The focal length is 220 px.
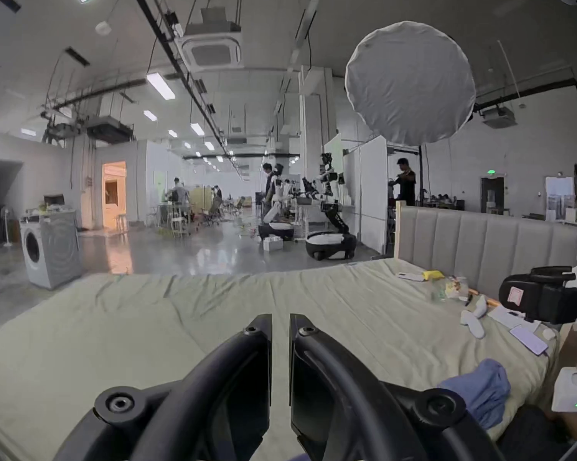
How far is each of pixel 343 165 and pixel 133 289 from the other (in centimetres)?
436.7

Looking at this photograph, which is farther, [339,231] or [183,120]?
[183,120]

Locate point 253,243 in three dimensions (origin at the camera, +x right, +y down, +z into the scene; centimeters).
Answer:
(-67.4, 25.6, 421.1)

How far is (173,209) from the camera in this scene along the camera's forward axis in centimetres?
551.5

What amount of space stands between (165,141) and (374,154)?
270.84 inches

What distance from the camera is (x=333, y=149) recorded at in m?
4.238

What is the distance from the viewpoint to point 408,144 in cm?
128.9

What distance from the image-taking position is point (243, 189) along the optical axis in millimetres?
7088

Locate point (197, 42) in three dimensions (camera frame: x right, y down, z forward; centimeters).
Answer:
(-129.4, -271.4, 217.5)

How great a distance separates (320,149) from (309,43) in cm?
299.4

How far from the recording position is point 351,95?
3.941 feet

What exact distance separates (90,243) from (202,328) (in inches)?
206.33

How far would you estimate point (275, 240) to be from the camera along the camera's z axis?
12.056 feet

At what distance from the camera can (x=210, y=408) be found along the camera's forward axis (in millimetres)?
47

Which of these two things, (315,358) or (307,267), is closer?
(315,358)

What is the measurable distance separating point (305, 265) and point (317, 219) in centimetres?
228.7

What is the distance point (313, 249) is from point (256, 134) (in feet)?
19.902

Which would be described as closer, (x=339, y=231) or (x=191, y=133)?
(x=339, y=231)

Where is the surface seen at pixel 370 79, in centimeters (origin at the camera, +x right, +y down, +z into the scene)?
(51.0, -91.3, 106.3)

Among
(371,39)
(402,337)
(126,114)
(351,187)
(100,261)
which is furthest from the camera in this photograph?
(126,114)

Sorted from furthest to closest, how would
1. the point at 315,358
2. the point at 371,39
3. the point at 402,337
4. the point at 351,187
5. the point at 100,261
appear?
the point at 351,187 → the point at 100,261 → the point at 371,39 → the point at 402,337 → the point at 315,358

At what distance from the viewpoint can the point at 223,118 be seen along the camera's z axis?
7.205 m

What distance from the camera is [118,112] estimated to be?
492.3 cm
